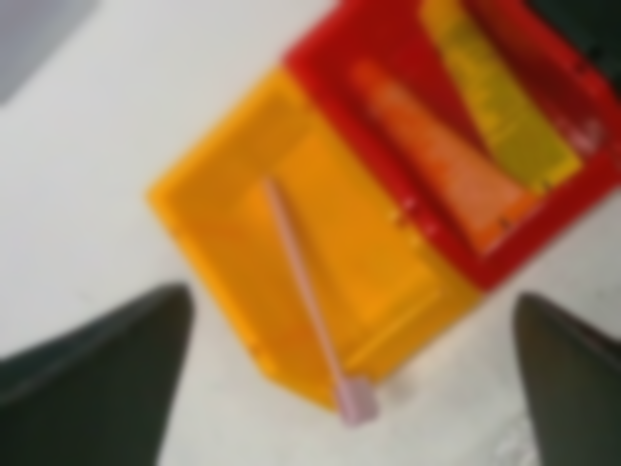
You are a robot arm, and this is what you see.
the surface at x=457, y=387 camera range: 37.9 centimeters
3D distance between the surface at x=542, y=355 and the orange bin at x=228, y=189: 31.7 centimeters
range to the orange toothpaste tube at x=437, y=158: 35.1 centimeters
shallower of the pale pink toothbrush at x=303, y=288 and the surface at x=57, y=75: the pale pink toothbrush at x=303, y=288
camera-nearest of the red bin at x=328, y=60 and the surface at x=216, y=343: the red bin at x=328, y=60
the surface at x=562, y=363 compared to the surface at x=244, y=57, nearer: the surface at x=562, y=363
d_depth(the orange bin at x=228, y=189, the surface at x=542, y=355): 29.5 centimeters
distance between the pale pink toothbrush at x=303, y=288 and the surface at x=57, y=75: 30.4 centimeters
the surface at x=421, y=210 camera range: 31.8 centimeters
